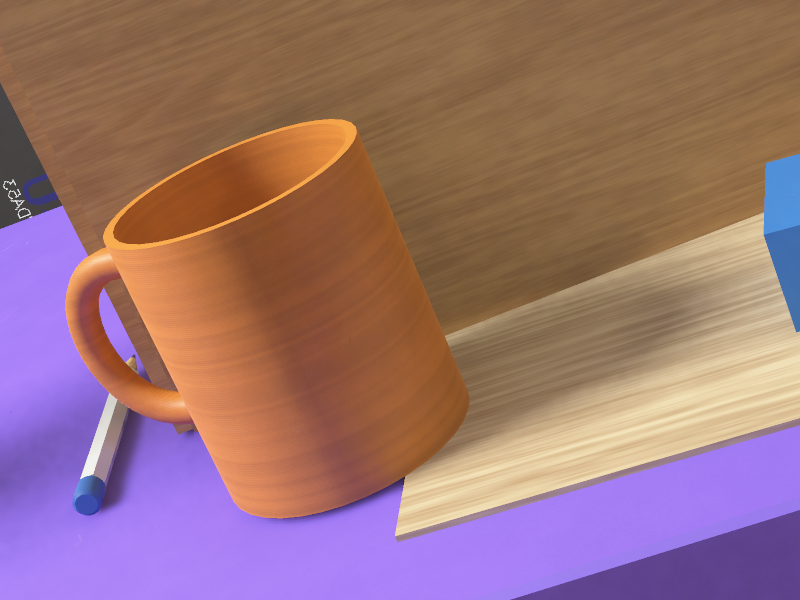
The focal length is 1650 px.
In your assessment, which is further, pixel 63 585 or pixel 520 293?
pixel 520 293

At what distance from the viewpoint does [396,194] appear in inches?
20.10

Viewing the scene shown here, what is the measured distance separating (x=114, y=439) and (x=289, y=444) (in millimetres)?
123

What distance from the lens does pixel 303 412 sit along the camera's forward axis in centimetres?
44.0

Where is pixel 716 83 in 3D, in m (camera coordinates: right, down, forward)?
(0.097, -0.066, 0.502)

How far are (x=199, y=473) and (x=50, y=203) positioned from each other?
0.63 m

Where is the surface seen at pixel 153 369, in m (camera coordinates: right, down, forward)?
(-0.080, 0.022, 0.532)

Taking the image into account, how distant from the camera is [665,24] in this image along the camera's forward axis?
49.5cm

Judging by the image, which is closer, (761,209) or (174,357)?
(174,357)

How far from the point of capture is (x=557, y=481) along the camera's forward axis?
0.42 metres

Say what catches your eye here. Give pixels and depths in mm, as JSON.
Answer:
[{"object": "mug", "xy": [279, 321], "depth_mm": 430}]

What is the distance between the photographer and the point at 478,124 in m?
0.50

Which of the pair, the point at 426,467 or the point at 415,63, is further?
the point at 415,63

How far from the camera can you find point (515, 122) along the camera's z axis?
1.653 feet

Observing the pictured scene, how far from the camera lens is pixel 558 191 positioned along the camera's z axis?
1.682 ft

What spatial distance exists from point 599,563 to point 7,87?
23.6 cm

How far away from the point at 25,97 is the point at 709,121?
0.685 feet

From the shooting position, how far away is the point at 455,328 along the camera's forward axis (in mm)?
528
